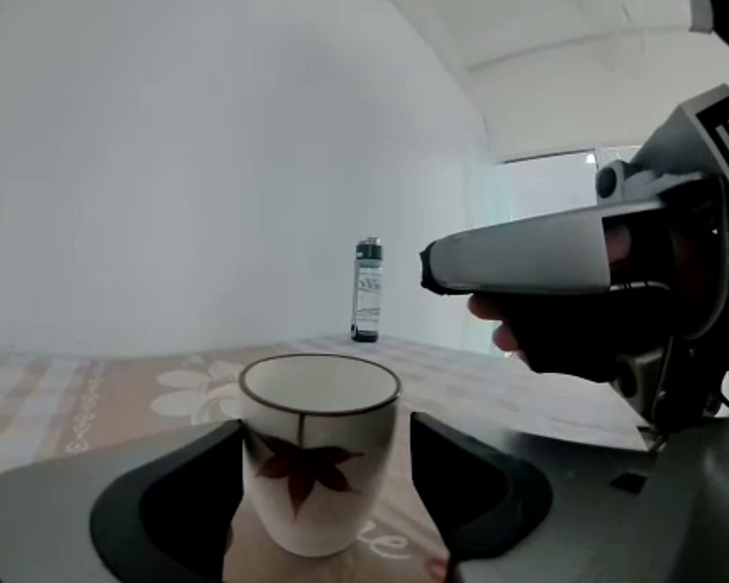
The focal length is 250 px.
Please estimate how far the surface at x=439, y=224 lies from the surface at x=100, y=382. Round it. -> 122 cm
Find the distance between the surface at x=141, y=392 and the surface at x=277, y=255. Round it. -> 37 cm
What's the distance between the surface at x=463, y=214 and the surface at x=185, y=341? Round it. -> 141 cm
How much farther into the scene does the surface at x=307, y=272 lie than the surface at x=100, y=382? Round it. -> 38 cm
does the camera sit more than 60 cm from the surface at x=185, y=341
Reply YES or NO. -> NO
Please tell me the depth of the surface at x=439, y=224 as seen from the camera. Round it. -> 114 cm
